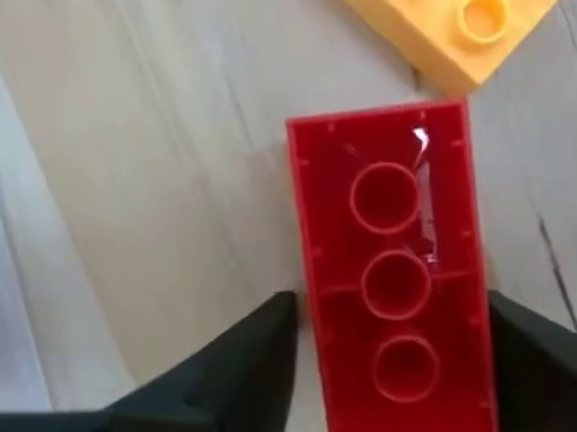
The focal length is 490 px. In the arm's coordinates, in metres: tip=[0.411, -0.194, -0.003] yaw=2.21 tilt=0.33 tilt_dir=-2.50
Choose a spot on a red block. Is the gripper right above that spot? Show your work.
Red block: pixel (395, 276)
Where the gripper would land: (385, 313)
Offset right in the picture ≈ 0.001 m
Offset up in the picture ≈ 0.011 m
Picture right, in the arm's axes = (cos(yaw), sin(yaw)) = (cos(2.21), sin(2.21)) = (-0.597, 0.803)
Picture up, in the arm's axes = (-sin(yaw), cos(yaw)) = (-0.803, -0.597)
Move = offset right * picture right + offset up * picture up = 0.001 * (-0.597, 0.803) + 0.011 * (-0.803, -0.597) = (-0.009, -0.006) m
New position = tip + move = (0.411, -0.194) + (-0.009, -0.006) = (0.402, -0.200) m
Length of the move = sqrt((-0.009)^2 + (-0.006)^2) = 0.011 m
Lined up (within 0.02 m)? 0.011 < 0.02, so yes
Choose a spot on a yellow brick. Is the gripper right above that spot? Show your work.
Yellow brick: pixel (467, 3)
Where the gripper would land: (385, 313)
Offset right in the picture ≈ 0.013 m
Offset up in the picture ≈ 0.061 m
Picture right, in the arm's axes = (cos(yaw), sin(yaw)) = (cos(2.21), sin(2.21)) = (-0.597, 0.803)
Picture up, in the arm's axes = (-sin(yaw), cos(yaw)) = (-0.803, -0.597)
Move = offset right * picture right + offset up * picture up = 0.013 * (-0.597, 0.803) + 0.061 * (-0.803, -0.597) = (-0.057, -0.026) m
New position = tip + move = (0.411, -0.194) + (-0.057, -0.026) = (0.354, -0.220) m
Length of the move = sqrt((-0.057)^2 + (-0.026)^2) = 0.063 m
Lined up (within 0.02 m)? 0.063 >= 0.02, so no
